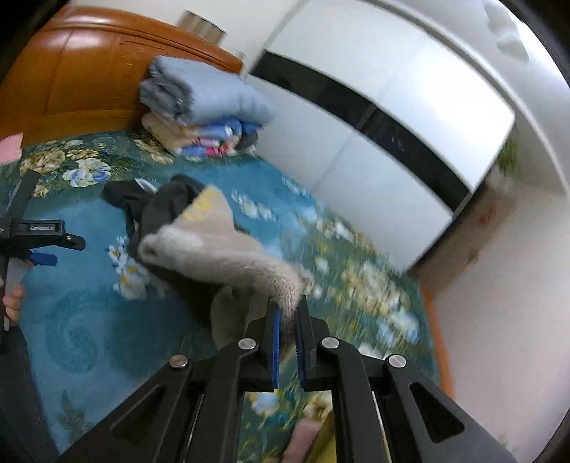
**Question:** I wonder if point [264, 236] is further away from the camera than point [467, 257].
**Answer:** No.

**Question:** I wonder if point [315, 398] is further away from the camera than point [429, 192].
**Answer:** No.

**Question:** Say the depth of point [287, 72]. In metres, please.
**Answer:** ~1.38 meters.

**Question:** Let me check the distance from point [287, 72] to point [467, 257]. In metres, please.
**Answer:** ~3.03 meters.

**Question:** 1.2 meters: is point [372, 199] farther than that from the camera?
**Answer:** Yes.

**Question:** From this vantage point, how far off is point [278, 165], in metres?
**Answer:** ~1.69 meters.

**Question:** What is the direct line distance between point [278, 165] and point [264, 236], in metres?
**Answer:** ~1.10 meters.

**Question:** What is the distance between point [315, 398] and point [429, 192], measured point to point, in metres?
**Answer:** ~1.65 meters.

